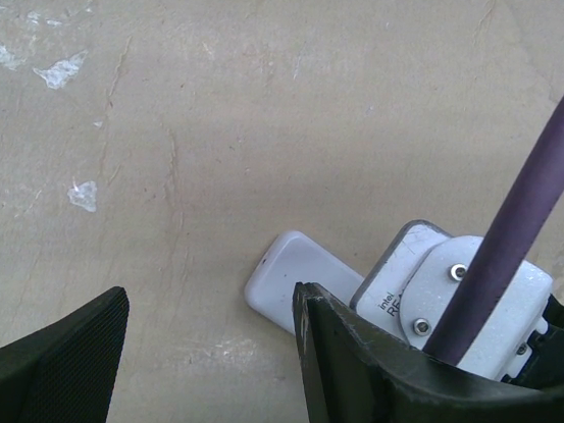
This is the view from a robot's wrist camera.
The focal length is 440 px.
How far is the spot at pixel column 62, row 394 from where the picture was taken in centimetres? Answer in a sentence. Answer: From the viewpoint of this photo, the spot at pixel column 62, row 394 is 8.7 cm away.
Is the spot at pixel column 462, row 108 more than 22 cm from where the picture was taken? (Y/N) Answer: Y
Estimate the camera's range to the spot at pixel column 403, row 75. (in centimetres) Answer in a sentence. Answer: Relative to the camera, the spot at pixel column 403, row 75 sits at a depth of 30.8 cm.
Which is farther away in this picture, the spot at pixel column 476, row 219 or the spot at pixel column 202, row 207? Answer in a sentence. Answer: Between the spot at pixel column 202, row 207 and the spot at pixel column 476, row 219, the one that lies farther from the camera is the spot at pixel column 476, row 219.
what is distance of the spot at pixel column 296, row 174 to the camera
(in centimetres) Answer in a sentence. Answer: The distance from the camera to the spot at pixel column 296, row 174 is 28.2 cm.
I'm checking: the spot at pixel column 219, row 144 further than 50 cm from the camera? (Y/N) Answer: N
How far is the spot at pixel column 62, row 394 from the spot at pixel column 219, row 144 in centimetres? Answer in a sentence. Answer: Measured in 3D, the distance from the spot at pixel column 62, row 394 to the spot at pixel column 219, row 144 is 19.5 cm.
